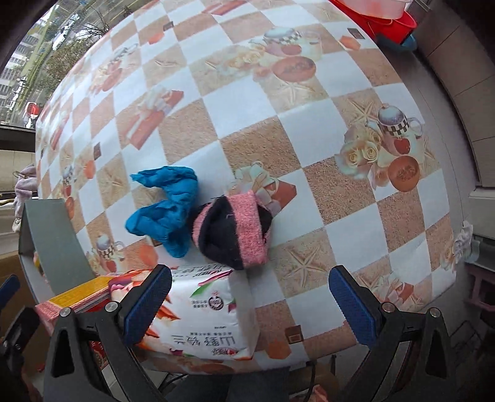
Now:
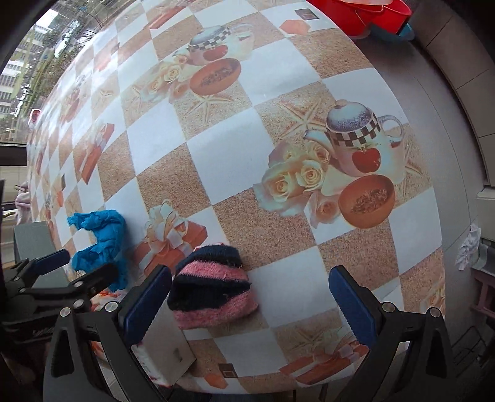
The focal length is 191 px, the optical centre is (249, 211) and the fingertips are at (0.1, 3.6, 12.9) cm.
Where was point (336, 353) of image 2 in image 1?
[387, 299]
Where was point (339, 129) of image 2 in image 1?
[386, 123]
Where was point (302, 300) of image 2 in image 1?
[365, 248]
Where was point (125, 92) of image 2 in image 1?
[195, 65]
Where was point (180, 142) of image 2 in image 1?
[271, 115]
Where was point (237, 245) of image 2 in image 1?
[321, 201]
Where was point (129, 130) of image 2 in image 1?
[205, 98]
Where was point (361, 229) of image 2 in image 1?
[401, 192]
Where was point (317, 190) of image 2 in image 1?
[375, 162]
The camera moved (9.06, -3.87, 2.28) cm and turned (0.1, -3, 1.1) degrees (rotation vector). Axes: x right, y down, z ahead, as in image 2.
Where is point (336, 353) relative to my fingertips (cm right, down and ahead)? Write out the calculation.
In image 1: (387, 299)
Lens distortion: too large to triangulate
Estimated depth ≈ 14.3 cm
Right of the camera ≈ 9.1 cm
Down from the camera ≈ 14.9 cm
From the fingertips = (right, down, depth) - fingertips = (9.1, 14.9, 14.3) - (0.1, 3.6, 12.9) = (9.0, 11.3, 1.4) cm
Between the fingers? no
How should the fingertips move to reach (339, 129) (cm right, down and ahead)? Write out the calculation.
In image 1: (386, 123)
Lens distortion: too large to triangulate
Estimated depth ≈ 12.7 cm
Right of the camera ≈ 7.0 cm
Down from the camera ≈ -6.4 cm
From the fingertips = (right, down, depth) - fingertips = (7.0, -6.4, 12.7) - (0.1, 3.6, 12.9) = (6.9, -10.0, -0.2) cm
Between the fingers? no
